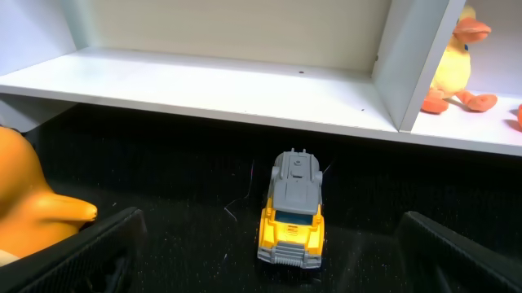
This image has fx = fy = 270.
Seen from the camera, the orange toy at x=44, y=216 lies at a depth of twenty centimetres.
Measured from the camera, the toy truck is twenty-three centimetres away.
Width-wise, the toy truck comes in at five centimetres.
